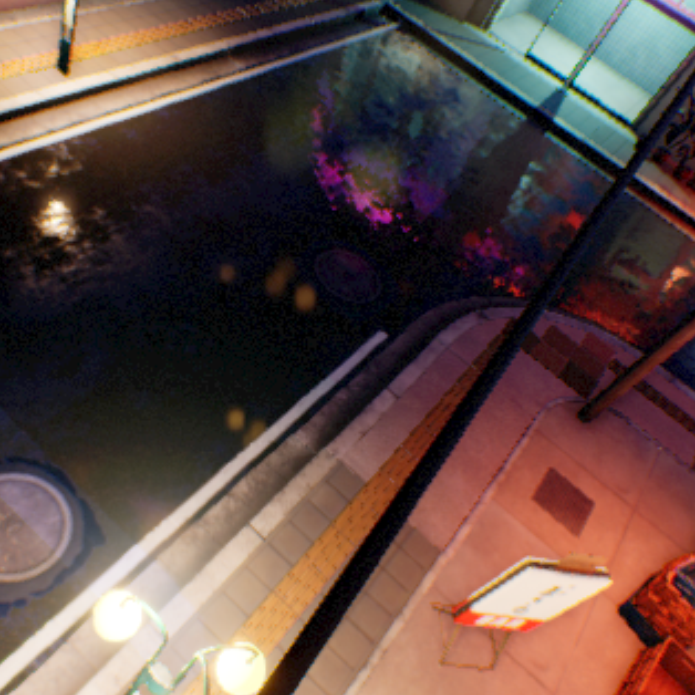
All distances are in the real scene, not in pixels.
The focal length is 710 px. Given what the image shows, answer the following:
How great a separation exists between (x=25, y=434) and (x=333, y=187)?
6.68 meters

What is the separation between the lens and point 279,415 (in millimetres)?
8129

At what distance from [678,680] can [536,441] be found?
9.73 feet

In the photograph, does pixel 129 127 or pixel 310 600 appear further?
pixel 129 127

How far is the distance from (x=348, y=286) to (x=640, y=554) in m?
4.97

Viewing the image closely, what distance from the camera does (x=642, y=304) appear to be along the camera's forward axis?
13101mm

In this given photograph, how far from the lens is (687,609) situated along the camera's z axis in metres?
7.50

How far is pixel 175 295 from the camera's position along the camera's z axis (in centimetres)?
864

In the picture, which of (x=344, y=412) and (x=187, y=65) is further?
(x=187, y=65)

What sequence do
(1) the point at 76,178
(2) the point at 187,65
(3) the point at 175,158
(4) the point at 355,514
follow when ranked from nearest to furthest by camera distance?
(4) the point at 355,514
(1) the point at 76,178
(3) the point at 175,158
(2) the point at 187,65

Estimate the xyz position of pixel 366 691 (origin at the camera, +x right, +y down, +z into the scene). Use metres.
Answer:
(0.14, 3.07, 6.28)

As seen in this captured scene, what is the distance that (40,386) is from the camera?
7041 millimetres

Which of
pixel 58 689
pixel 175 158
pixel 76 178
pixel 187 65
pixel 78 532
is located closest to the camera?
pixel 58 689

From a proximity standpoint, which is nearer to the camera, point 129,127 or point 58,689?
point 58,689

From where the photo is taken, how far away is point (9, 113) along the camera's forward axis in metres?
9.27

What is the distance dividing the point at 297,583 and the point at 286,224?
18.3 feet

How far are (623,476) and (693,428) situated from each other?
204cm

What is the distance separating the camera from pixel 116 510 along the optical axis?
655cm

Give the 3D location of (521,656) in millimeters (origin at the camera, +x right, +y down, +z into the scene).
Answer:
(1687, 3079, 7210)

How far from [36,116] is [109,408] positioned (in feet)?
16.4

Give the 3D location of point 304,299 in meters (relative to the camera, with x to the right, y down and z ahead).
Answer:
(-0.62, -0.63, 9.56)

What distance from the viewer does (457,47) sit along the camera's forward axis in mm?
16848

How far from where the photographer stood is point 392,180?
12.4m
